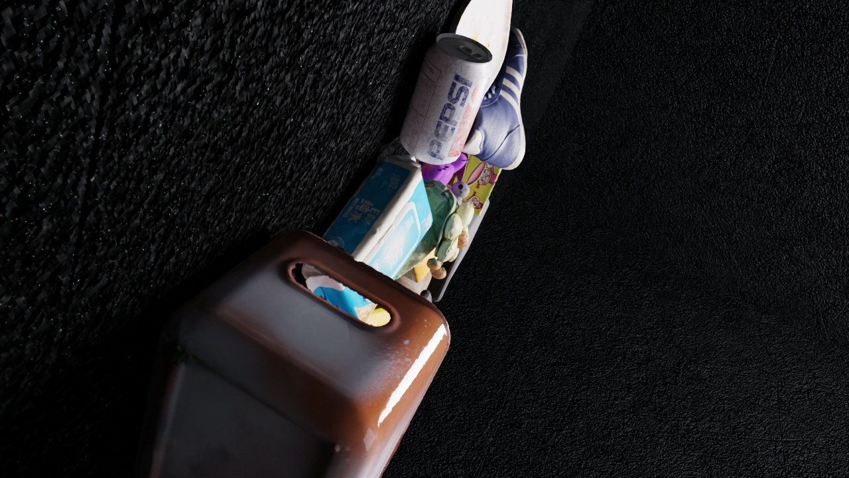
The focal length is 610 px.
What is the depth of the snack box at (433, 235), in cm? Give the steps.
Edges: (428, 180), (403, 275)
Real size ≈ 17.1 cm
Apparent size = sqrt((428 - 403)^2 + (275 - 180)^2) = 98 px
Depth = focal length * real size / apparent size = 610 * 17.1 / 98 = 106.4 cm
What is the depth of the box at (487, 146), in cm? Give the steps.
Edges: (515, 89), (459, 202)
Real size ≈ 23.2 cm
Apparent size = sqrt((515 - 459)^2 + (202 - 89)^2) = 126 px
Depth = focal length * real size / apparent size = 610 * 23.2 / 126 = 112.3 cm
